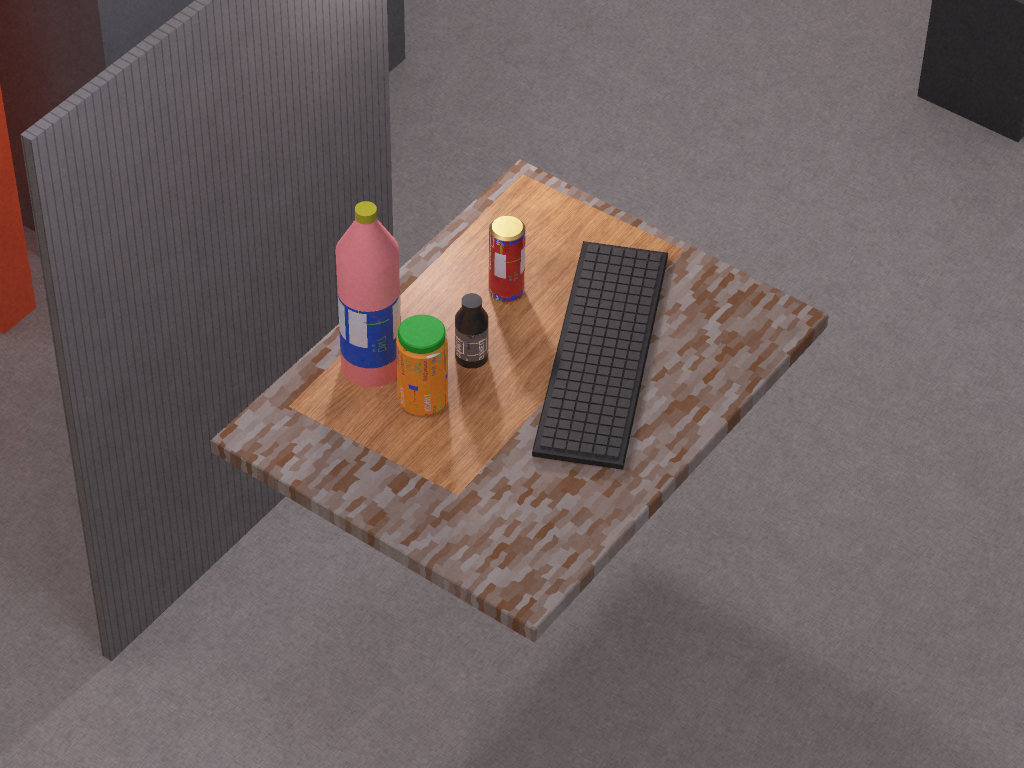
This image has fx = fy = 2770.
How long would a straight line from the keyboard near (601, 356) to the bottle near (368, 299) be (m)? Answer: 0.37 m
Which object lies further away from the lens, the point at (670, 228) or the can near (506, 258)? Answer: The point at (670, 228), it's more distant.
What depth does the camera see the jar near (422, 365) at (m)? Answer: It's 3.86 m away.
Find the distance between the keyboard near (601, 356) and the camera. Report lengths in m. Answer: Close to 4.01 m.
Check whether the distance from the camera to the point at (334, 196) is below 8 m. (yes/no) Answer: Yes.
